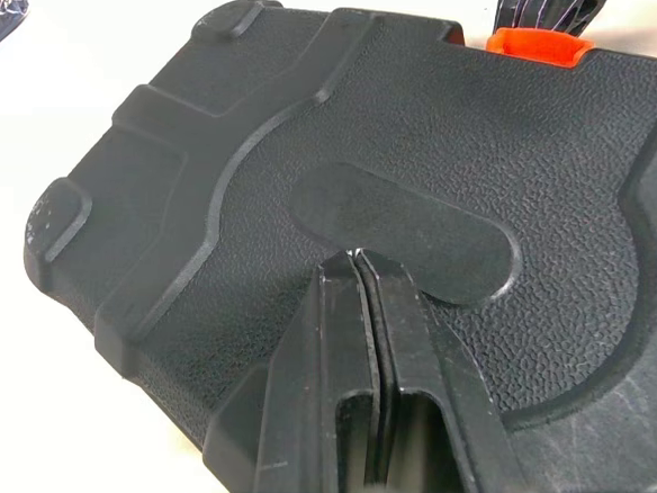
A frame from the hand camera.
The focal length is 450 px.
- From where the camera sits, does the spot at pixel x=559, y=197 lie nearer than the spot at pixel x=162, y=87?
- yes
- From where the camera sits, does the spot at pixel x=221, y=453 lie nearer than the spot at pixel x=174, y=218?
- yes
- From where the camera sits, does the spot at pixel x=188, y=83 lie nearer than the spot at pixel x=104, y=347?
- no
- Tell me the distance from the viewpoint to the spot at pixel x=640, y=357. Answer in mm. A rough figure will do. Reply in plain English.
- Close to 86mm.
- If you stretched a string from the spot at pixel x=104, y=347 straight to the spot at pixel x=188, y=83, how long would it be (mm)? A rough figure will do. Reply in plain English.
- Somewhere around 103mm.
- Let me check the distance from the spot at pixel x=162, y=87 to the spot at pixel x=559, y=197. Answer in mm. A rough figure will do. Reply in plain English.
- Around 147mm.
